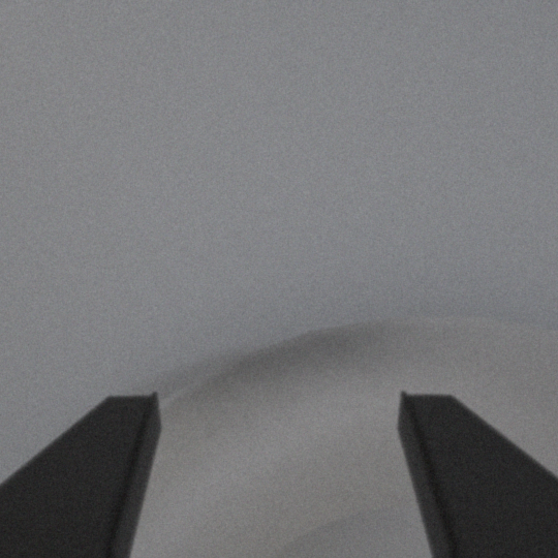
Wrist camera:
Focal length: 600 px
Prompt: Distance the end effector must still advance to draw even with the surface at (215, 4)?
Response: 5.4 inches

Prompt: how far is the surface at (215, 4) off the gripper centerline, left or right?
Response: Left: 0.8 inches

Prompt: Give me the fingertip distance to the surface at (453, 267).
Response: 4.2 inches

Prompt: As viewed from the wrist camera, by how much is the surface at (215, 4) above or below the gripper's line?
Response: Up: 2.0 inches

